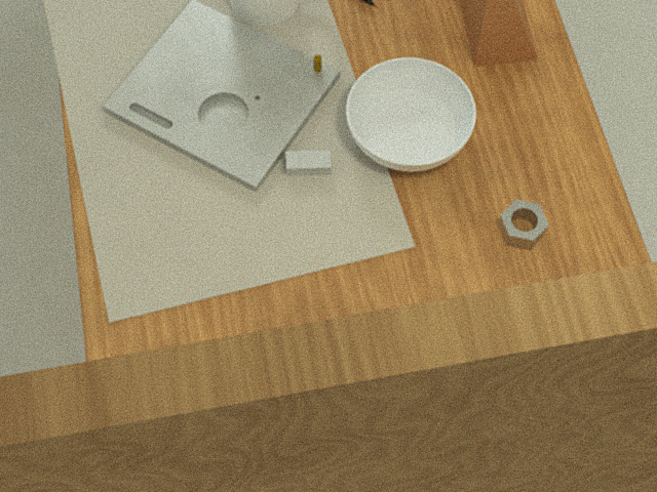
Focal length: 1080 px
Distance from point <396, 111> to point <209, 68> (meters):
0.190
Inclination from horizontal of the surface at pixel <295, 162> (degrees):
1
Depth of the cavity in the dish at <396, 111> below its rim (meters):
0.031
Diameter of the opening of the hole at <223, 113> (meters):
0.049
